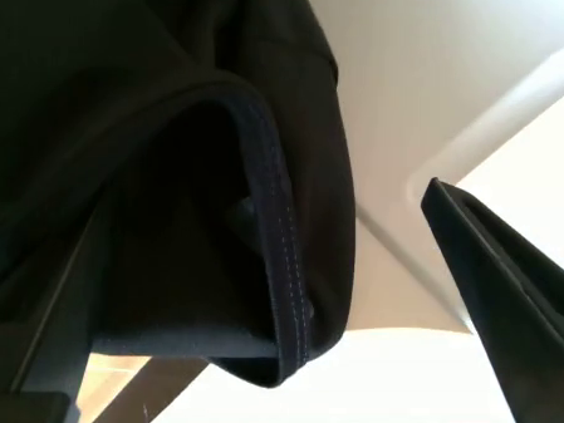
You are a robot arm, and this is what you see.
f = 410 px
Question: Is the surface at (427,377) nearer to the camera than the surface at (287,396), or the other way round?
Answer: The surface at (427,377).

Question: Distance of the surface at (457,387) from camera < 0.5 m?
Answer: Yep.

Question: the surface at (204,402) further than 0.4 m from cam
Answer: Yep.

